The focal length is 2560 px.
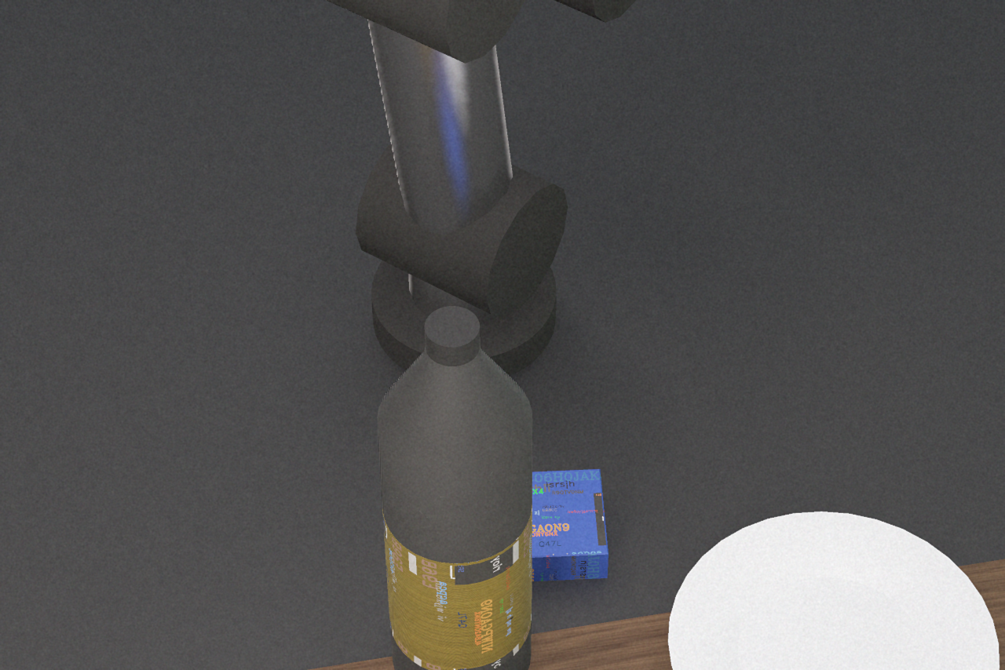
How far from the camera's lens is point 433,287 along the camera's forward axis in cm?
173.4

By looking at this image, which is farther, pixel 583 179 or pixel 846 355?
pixel 583 179

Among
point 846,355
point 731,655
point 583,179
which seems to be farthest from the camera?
point 583,179

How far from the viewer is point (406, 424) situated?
1415mm

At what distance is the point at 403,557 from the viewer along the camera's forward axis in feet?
4.887

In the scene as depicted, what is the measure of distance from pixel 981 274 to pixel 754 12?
0.319 metres

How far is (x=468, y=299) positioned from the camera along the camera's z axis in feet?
5.593

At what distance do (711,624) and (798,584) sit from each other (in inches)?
2.69

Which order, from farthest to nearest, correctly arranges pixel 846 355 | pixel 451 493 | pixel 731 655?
pixel 846 355 > pixel 731 655 > pixel 451 493

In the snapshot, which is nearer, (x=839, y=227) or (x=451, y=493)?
(x=451, y=493)

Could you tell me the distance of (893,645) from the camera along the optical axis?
161.6 cm

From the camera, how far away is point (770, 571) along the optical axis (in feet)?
5.410

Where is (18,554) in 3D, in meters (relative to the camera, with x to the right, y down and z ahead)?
(-0.317, 0.144, 1.672)

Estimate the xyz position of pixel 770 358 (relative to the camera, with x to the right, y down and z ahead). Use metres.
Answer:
(0.187, 0.016, 1.782)

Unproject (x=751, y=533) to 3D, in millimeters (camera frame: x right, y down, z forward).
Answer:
(161, 129, 1661)

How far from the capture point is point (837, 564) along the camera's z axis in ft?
5.425

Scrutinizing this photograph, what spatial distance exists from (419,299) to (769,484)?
271mm

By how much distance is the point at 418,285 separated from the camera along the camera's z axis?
5.732ft

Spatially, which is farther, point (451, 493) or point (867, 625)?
point (867, 625)

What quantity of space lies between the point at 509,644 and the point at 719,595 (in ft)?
0.513

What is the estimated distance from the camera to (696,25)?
2.012m

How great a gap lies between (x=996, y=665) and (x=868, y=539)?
12.2 centimetres

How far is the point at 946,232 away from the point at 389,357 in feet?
1.377
